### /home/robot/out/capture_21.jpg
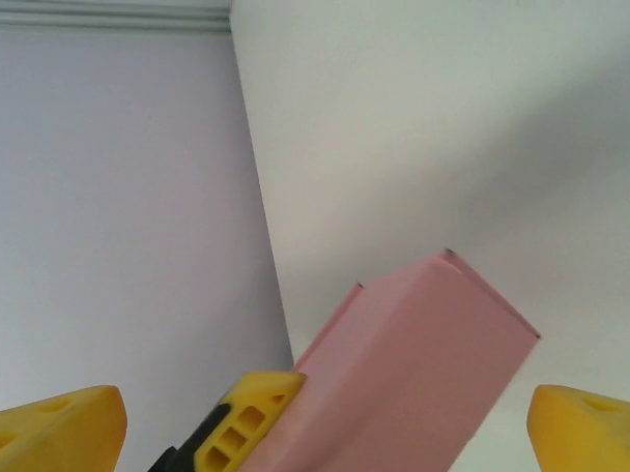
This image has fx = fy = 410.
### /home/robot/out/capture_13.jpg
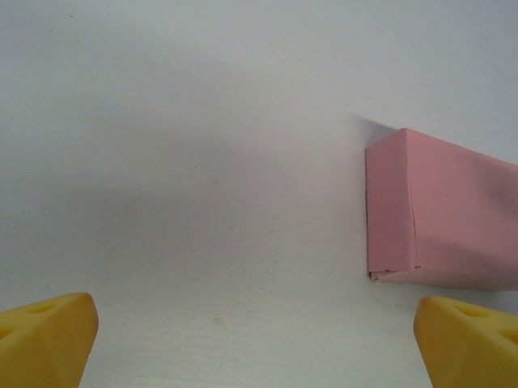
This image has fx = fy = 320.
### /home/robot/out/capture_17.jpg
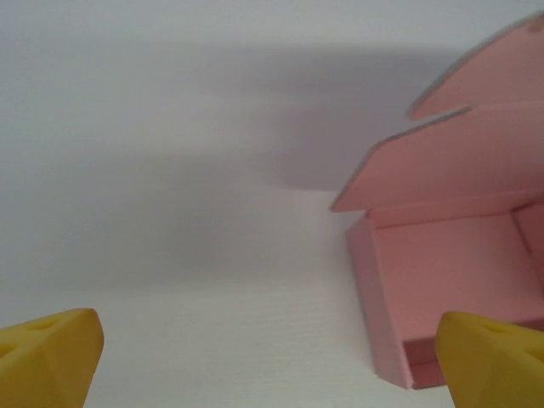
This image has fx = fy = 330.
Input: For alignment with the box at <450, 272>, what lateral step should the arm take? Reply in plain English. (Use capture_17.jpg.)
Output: 0.137m right or so.
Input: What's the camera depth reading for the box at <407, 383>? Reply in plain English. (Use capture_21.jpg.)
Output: Approximately 0.117m.
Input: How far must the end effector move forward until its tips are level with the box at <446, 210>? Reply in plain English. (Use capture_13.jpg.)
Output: Approximately 0.120m.
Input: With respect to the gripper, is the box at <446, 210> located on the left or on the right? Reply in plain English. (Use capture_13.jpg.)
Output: Right, that's it.
